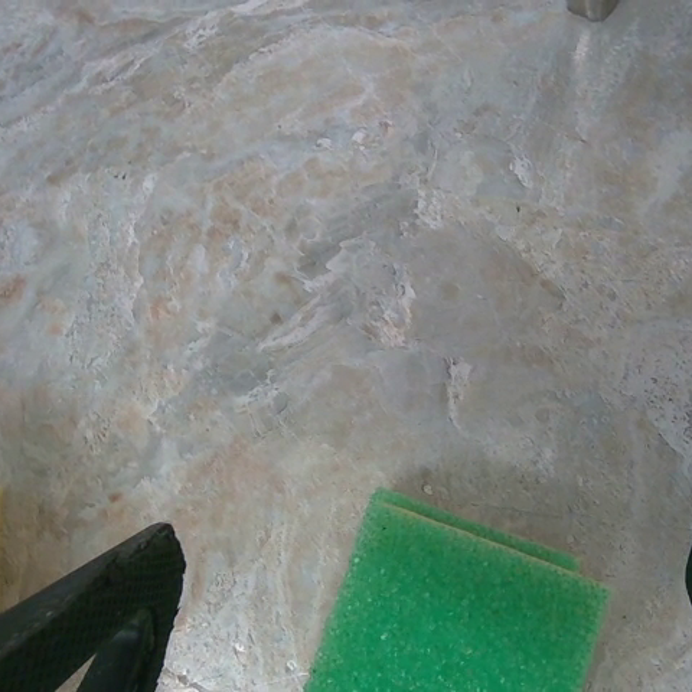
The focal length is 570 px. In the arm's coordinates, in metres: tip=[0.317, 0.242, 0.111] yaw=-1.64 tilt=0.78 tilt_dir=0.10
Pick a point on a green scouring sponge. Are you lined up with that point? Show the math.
Green scouring sponge: pixel (454, 604)
Spot straight below the gripper: (473, 544)
Gap right in the image ≈ -0.005 m
Gap up in the image ≈ -0.015 m
Image right, in the arm's axes = (cos(yaw), sin(yaw)) = (cos(-1.64), sin(-1.64)) = (-0.069, -0.998)
Image up, in the arm's axes = (-sin(yaw), cos(yaw)) = (0.998, -0.069)
Move = gap right * image right + gap up * image up = -0.005 * (-0.069, -0.998) + (-0.015) * (0.998, -0.069) = (-0.015, 0.006) m
Target = tip + move = (0.317, 0.242) + (-0.015, 0.006) = (0.302, 0.248) m
Length of the move = sqrt((-0.015)^2 + 0.006^2) = 0.016 m
Lined up (within 0.02 m)? 0.016 < 0.02, so yes
